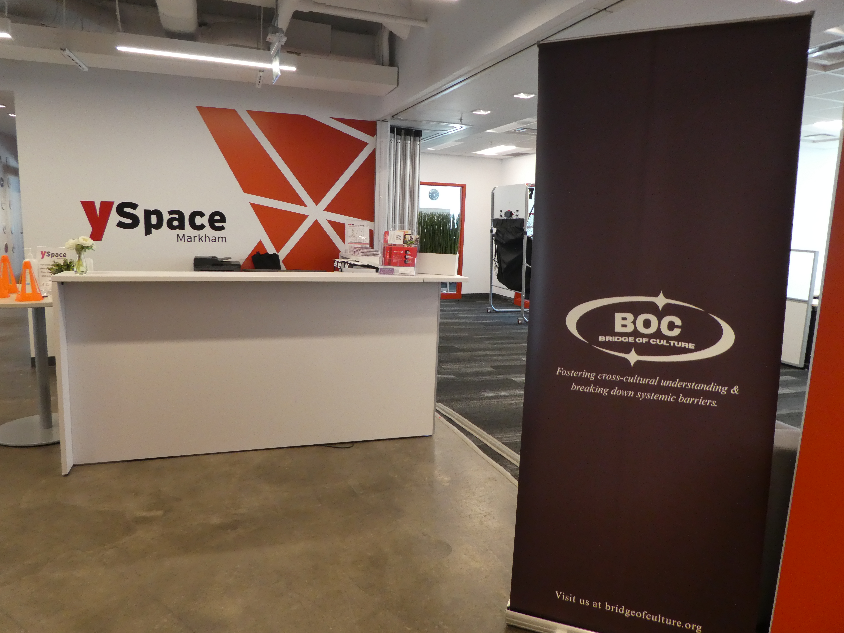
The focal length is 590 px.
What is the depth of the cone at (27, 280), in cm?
351.1
